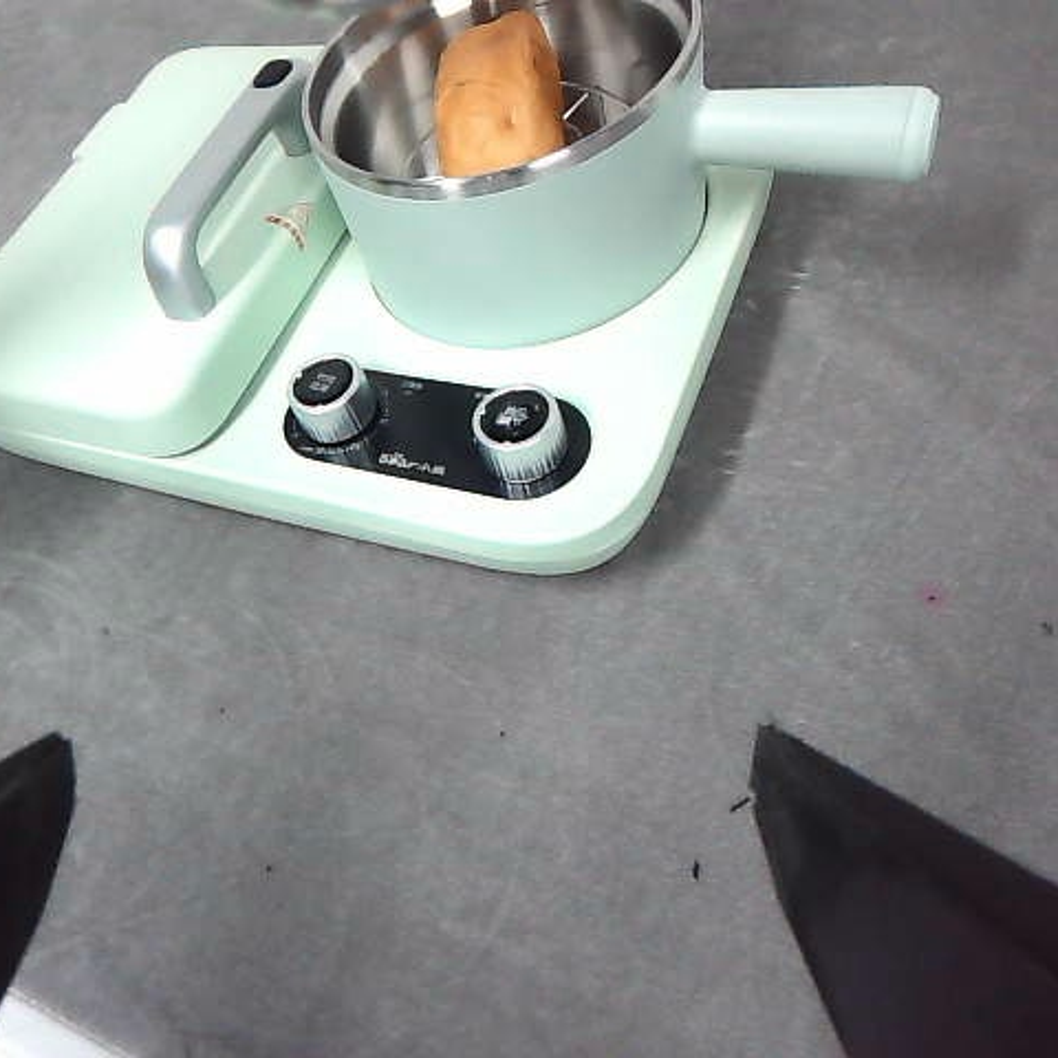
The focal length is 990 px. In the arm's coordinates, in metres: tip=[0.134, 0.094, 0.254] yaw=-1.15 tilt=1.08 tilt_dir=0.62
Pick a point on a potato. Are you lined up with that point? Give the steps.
Potato: at (499, 95)
Spot straight below the gripper: below the image
Error right in the image ≈ 0.000 m
Error up in the image ≈ 0.314 m
Image right, in the arm's axes = (cos(yaw), sin(yaw)) = (cos(-1.15), sin(-1.15)) = (0.408, -0.913)
Image up, in the arm's axes = (-sin(yaw), cos(yaw)) = (0.913, 0.408)
Move = error right · image right + error up · image up = 0.000 · (0.408, -0.913) + 0.314 · (0.913, 0.408) = (0.287, 0.128) m
New position = tip + move = (0.134, 0.094) + (0.287, 0.128) = (0.421, 0.222) m
Distance to move = √(0.287² + 0.128²) = 0.314 m
Lined up (within 0.02 m)? 0.314 ≥ 0.02, so no
